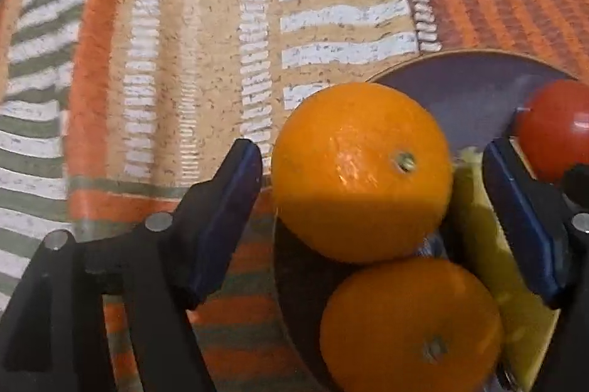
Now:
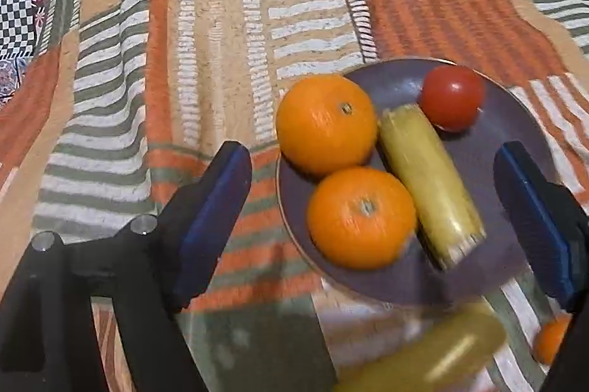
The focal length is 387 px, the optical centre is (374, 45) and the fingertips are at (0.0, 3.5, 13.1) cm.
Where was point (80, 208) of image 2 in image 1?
out of view
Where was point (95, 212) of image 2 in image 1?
[12, 257]
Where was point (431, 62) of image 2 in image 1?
[519, 60]
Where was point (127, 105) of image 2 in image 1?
[57, 97]
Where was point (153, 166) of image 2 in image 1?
[76, 215]
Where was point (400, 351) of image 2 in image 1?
out of view
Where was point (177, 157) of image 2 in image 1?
[112, 199]
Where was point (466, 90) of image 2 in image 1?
out of view
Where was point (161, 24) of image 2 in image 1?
out of view
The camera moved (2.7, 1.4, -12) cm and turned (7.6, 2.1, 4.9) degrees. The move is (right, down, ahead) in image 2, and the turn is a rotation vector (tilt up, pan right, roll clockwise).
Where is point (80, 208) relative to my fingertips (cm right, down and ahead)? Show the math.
Match in image 1: out of view, so can't triangulate
Estimated depth ≈ 19.5 cm
Right of the camera ≈ -20.8 cm
Down from the camera ≈ 11.5 cm
From the fingertips = (right, down, depth) - fingertips = (-20.8, 11.5, 19.5) - (0.0, 3.5, 13.1) = (-20.8, 8.0, 6.4) cm
If I closed now, would that point be between the fingertips? no
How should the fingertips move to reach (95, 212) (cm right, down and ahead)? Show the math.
Match in image 1: (12, 257)
Lens distortion: too large to triangulate
Estimated depth ≈ 20.0 cm
Right of the camera ≈ -19.7 cm
Down from the camera ≈ 11.7 cm
From the fingertips = (right, down, depth) - fingertips = (-19.7, 11.7, 20.0) - (0.0, 3.5, 13.1) = (-19.7, 8.2, 6.9) cm
If I closed now, would that point be between the fingertips? no
